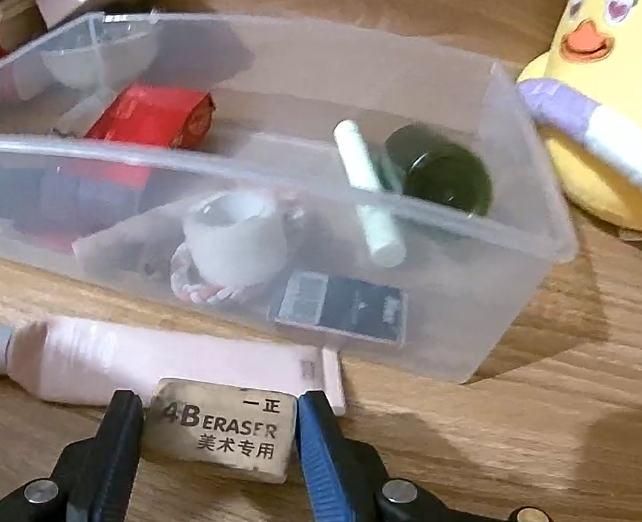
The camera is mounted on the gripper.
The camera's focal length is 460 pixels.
Is it the case that the point at (34,162) lies farther from the camera than the point at (591,200)? Write 1 for yes and 0 for no. Answer: 0
Distance of the point at (136,263) from camera < 310mm? Write 1 for yes and 0 for no. Answer: 1
Work out how far the point at (553,6) is from the camera's viewpoint. In millimetres, please. Roughly is fine. Digits only. Answer: 284
